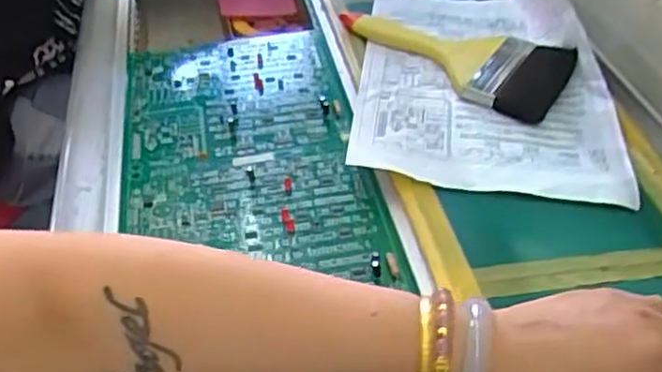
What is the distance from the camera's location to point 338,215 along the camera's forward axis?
0.497 meters

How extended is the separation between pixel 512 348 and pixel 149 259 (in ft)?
0.567

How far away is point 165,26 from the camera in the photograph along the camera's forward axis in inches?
45.39

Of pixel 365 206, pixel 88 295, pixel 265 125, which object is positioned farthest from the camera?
pixel 265 125

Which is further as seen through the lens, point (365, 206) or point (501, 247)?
point (365, 206)

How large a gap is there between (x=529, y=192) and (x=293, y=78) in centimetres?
24.7

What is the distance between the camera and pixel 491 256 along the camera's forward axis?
1.470 ft

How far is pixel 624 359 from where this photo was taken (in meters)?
0.304

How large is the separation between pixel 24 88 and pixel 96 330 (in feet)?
2.318

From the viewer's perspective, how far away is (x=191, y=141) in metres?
0.569

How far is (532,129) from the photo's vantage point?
546 mm

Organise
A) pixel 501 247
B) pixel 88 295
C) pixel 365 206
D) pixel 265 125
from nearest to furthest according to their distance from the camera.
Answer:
pixel 88 295, pixel 501 247, pixel 365 206, pixel 265 125

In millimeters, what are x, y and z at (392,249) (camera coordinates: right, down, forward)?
(41, 43, 467)

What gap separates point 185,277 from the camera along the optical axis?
319mm

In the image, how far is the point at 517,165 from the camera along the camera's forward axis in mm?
510

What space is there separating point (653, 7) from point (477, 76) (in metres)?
0.150

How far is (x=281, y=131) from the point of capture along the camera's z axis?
57.5cm

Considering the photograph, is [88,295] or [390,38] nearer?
[88,295]

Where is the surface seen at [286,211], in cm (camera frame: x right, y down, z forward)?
(-3.2, 1.8, 50.2)

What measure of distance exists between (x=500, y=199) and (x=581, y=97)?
0.145m

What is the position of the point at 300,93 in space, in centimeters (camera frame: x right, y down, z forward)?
(-2.7, -8.2, 61.2)

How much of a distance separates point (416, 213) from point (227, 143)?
178mm

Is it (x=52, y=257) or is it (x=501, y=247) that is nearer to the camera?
(x=52, y=257)
